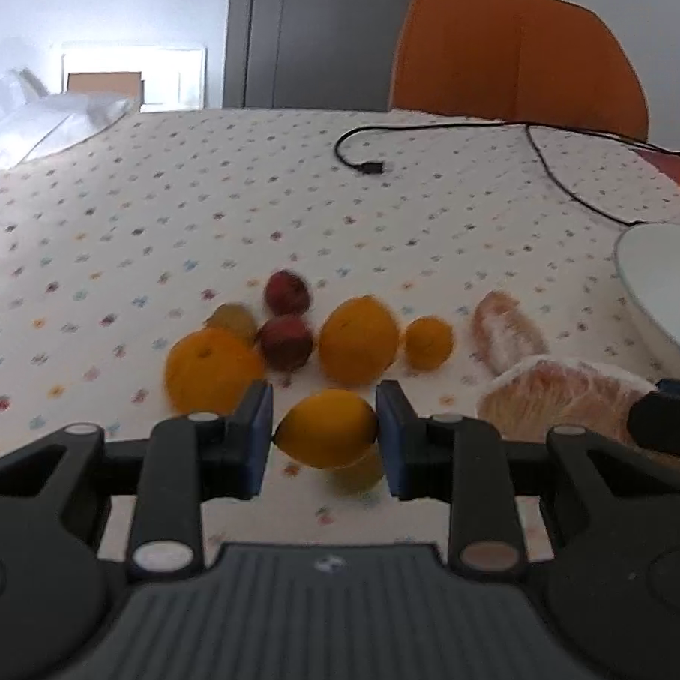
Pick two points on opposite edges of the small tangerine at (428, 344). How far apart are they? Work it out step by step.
Real span ≈ 2.6 cm
Endpoints: (425, 317), (431, 371)
Span in pixels = √((431 − 425)² + (371 − 317)²) = 54 px
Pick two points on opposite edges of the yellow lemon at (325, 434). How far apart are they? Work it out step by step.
Real span ≈ 2.4 cm
Endpoints: (300, 463), (359, 397)
Span in pixels = √((359 − 300)² + (463 − 397)²) = 89 px
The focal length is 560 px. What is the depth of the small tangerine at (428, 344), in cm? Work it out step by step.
Distance = focal length × real span / span in pixels = 560 × 2.6 / 54 = 27.0 cm
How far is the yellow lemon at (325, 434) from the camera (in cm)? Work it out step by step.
Distance = focal length × real span / span in pixels = 560 × 2.4 / 89 = 15.1 cm
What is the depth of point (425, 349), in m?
0.259
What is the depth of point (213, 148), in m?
0.462
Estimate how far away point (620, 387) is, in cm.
17.3
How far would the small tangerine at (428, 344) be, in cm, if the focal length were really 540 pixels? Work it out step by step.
Distance = focal length × real span / span in pixels = 540 × 2.6 / 54 = 26.0 cm
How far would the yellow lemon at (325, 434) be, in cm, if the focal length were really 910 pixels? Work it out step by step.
Distance = focal length × real span / span in pixels = 910 × 2.4 / 89 = 24.5 cm
